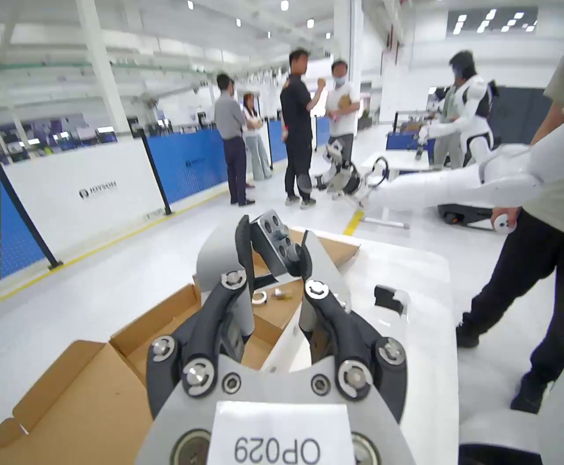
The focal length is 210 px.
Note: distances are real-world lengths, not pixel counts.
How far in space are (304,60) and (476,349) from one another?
2.638 m

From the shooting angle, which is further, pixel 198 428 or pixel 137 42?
pixel 137 42

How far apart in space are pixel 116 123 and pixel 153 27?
3.033 meters

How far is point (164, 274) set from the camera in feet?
6.061

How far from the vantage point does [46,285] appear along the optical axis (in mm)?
1806

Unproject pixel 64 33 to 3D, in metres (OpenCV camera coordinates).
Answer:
(-2.960, -2.878, 2.513)

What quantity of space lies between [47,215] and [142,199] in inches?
40.06

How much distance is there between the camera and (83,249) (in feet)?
7.904

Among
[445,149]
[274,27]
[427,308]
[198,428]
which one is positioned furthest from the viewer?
[274,27]

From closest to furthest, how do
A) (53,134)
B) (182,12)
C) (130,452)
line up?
1. (130,452)
2. (53,134)
3. (182,12)

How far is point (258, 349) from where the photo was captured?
0.449m

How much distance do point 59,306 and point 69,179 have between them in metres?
1.419

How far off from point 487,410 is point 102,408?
4.156 feet

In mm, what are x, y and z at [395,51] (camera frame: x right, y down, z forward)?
(3064, -4635, 4919)

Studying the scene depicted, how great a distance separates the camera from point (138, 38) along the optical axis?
3693mm

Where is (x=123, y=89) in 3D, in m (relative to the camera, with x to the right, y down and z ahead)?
(-3.093, -3.021, 4.082)

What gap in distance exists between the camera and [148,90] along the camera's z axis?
445.7 cm

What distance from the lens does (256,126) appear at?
10.697 ft

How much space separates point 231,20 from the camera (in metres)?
4.338

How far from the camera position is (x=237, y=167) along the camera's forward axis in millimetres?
2693

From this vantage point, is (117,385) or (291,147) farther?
(291,147)

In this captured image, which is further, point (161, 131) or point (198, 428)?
point (161, 131)

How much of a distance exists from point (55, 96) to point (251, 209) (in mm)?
3522
